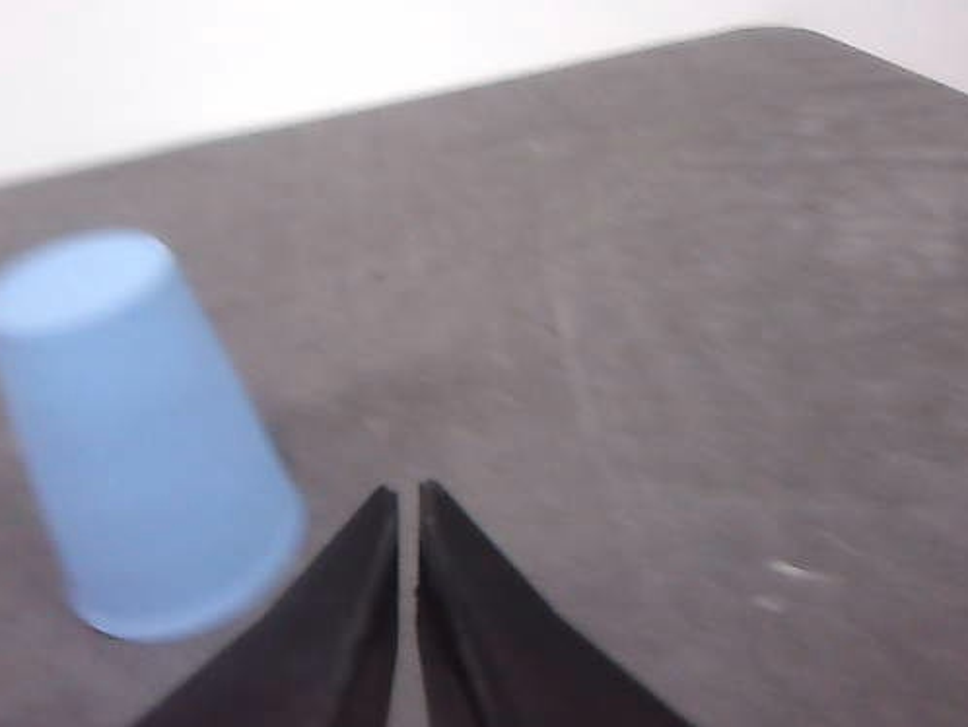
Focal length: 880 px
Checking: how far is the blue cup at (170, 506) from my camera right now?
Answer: around 10.4 in
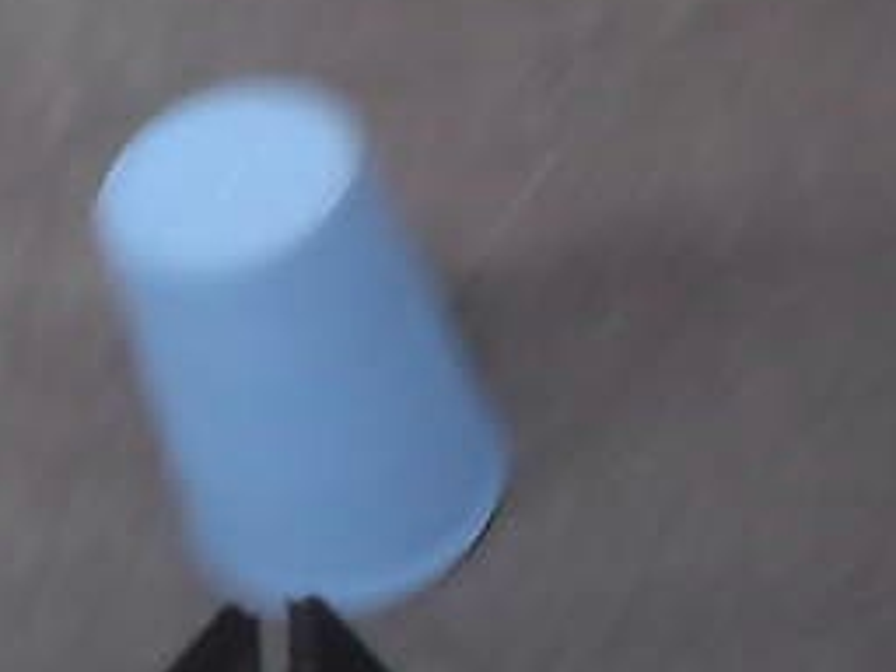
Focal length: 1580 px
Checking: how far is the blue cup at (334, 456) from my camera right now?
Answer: around 13.6 in
